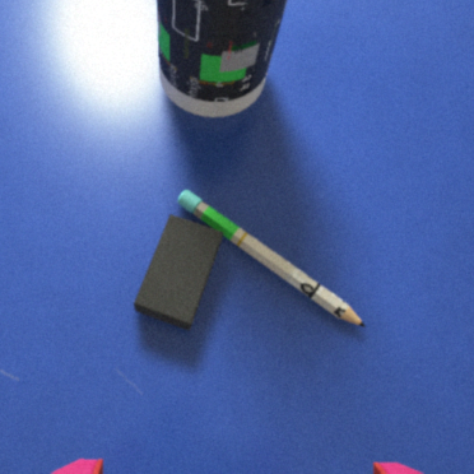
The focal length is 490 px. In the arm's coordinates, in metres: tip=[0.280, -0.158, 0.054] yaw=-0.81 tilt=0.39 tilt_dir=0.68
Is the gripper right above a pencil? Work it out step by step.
Pencil: at (269, 258)
Where the gripper would land: (212, 454)
Offset right in the picture ~ 0.030 m
Offset up in the picture ~ 0.094 m
Picture right, in the arm's axes = (cos(yaw), sin(yaw)) = (cos(-0.81), sin(-0.81)) = (0.689, -0.724)
Picture up, in the arm's axes = (-sin(yaw), cos(yaw)) = (0.724, 0.689)
Move = offset right * picture right + offset up * picture up = 0.030 * (0.689, -0.724) + 0.094 * (0.724, 0.689) = (0.089, 0.043) m
Target = tip + move = (0.280, -0.158) + (0.089, 0.043) = (0.369, -0.115) m
Length of the move = sqrt(0.089**2 + 0.043**2) = 0.099 m
Lined up (within 0.02 m)? 0.099 >= 0.02, so no
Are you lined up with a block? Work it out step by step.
Block: at (179, 272)
Where the gripper would land: (212, 454)
Offset right in the picture ~ -0.017 m
Offset up in the picture ~ 0.084 m
Picture right, in the arm's axes = (cos(yaw), sin(yaw)) = (cos(-0.81), sin(-0.81)) = (0.689, -0.724)
Picture up, in the arm's axes = (-sin(yaw), cos(yaw)) = (0.724, 0.689)
Move = offset right * picture right + offset up * picture up = -0.017 * (0.689, -0.724) + 0.084 * (0.724, 0.689) = (0.049, 0.070) m
Target = tip + move = (0.280, -0.158) + (0.049, 0.070) = (0.329, -0.088) m
Length of the move = sqrt(0.049**2 + 0.070**2) = 0.085 m
Lined up (within 0.02 m)? 0.085 >= 0.02, so no
